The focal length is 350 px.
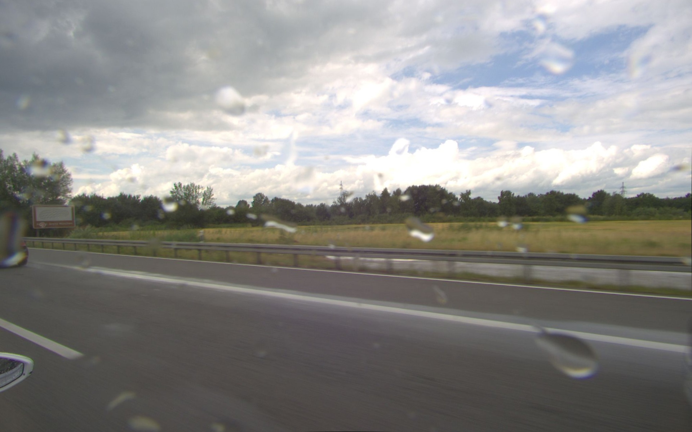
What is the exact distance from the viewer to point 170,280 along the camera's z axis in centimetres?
933

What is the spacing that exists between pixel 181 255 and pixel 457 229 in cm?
2506

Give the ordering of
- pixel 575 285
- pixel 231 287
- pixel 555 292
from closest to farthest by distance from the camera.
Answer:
pixel 555 292
pixel 231 287
pixel 575 285

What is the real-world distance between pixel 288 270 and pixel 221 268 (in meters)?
2.67

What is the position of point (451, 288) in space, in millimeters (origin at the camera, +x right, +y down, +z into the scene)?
(2422, 1449, 8129)

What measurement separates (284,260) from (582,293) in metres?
10.4

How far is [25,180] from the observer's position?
41093 mm

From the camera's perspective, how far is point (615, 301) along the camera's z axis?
6731 mm

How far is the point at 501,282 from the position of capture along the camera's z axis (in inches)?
372

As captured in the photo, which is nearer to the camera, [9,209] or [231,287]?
[231,287]

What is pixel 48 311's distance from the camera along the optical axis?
615 cm

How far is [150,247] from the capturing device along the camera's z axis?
66.2 feet

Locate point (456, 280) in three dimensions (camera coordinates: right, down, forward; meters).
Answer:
(2.88, 1.48, 9.28)

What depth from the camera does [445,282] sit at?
29.7ft

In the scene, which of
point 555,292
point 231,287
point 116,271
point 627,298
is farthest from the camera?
point 116,271

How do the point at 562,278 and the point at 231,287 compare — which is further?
the point at 562,278

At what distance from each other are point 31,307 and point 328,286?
5.70 m

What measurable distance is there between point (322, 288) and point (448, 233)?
91.0ft

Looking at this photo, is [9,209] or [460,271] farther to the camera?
[9,209]

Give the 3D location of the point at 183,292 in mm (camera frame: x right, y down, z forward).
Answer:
(-3596, 1491, 7839)

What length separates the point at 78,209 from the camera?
40.7 meters

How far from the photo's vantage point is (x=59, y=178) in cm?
4278

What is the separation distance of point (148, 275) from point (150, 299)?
396cm
